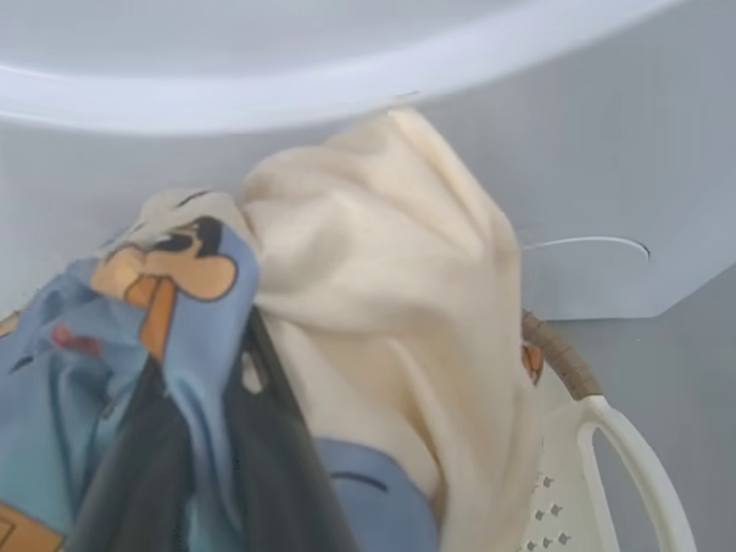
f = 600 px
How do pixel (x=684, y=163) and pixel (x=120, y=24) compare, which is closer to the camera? pixel (x=120, y=24)
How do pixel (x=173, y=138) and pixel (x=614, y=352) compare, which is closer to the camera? pixel (x=173, y=138)
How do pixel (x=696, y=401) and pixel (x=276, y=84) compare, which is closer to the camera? pixel (x=276, y=84)
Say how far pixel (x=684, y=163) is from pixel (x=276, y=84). 16.7 centimetres
